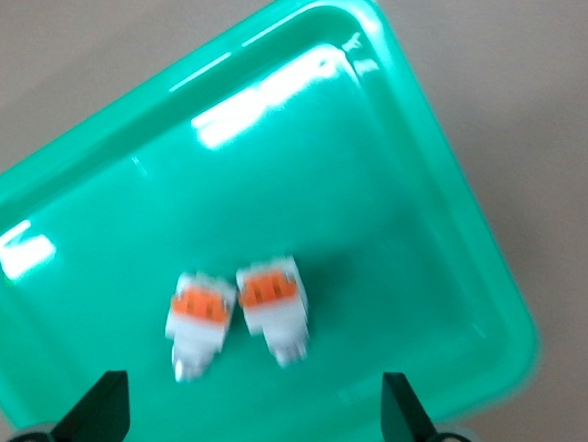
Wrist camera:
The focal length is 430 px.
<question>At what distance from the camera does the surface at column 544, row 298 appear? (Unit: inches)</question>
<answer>10.9 in</answer>
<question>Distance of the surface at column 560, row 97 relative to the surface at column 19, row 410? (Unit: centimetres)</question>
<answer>40.1 cm</answer>
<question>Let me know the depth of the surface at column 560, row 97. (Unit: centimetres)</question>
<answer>25.2 cm</answer>
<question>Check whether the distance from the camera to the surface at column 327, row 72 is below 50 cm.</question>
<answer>Yes</answer>
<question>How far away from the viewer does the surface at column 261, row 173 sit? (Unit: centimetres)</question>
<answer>27.0 cm</answer>
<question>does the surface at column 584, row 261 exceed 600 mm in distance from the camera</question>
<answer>No</answer>
